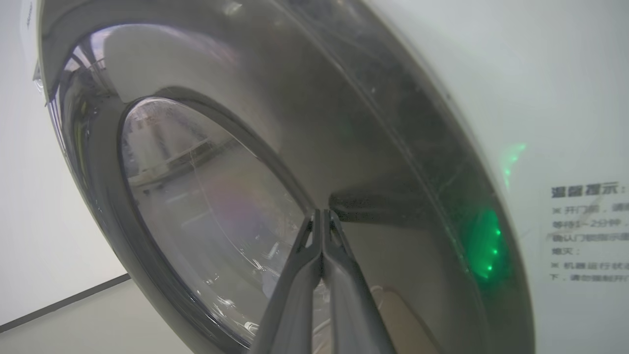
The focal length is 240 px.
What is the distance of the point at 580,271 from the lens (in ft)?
0.260

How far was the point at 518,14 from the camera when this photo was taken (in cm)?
6.8
